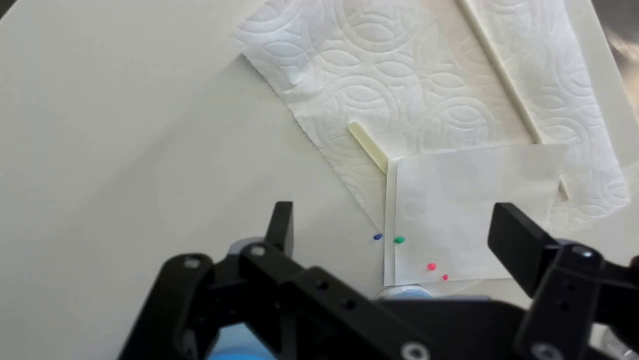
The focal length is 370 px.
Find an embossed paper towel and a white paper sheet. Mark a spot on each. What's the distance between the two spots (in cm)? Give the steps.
Embossed paper towel: at (378, 63), depth ≈ 24.0 cm
White paper sheet: at (453, 184), depth ≈ 27.9 cm
Difference across the image ≈ 10.2 cm
Depth difference = 27.9 - 24.0 = 3.9 cm
Straight-line distance = √(difference across the image² + depth difference²) = √(10.2² + 3.9²) = 10.9 cm
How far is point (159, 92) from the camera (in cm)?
24.2
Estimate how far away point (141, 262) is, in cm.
29.9
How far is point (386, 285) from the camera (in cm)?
31.8
